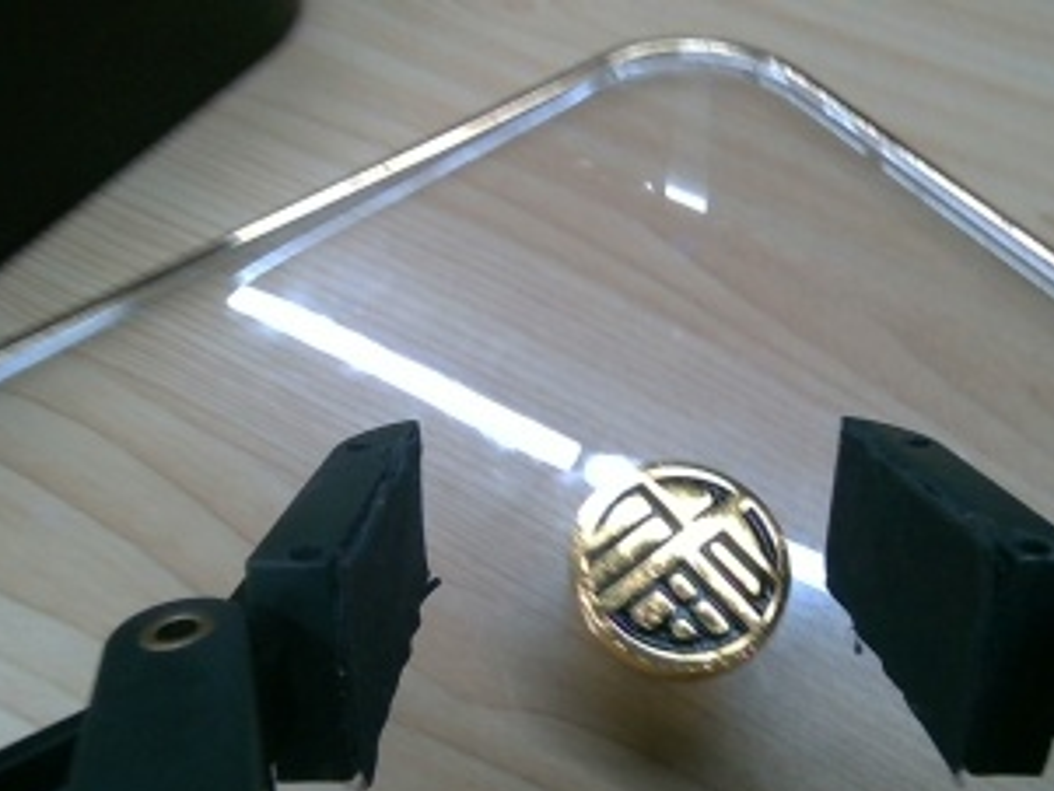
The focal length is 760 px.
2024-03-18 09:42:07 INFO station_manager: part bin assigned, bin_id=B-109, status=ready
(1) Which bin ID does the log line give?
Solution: B-109
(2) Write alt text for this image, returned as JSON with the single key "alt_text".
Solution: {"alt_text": "A round gold knob with a raised emblem between two black gripper jaws, on a clear sheet over a pale wood-grain surface"}
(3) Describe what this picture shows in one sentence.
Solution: Two black gripper jaws sit on either side of a round gold knob-like object with a raised design, on a clear sheet with rounded corners over a light wood-grain surface.
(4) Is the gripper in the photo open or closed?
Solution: Open
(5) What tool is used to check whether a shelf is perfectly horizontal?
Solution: A spirit level
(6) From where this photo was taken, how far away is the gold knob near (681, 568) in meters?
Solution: approx. 0.14 meters
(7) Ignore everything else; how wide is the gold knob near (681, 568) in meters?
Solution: approx. 0.04 meters
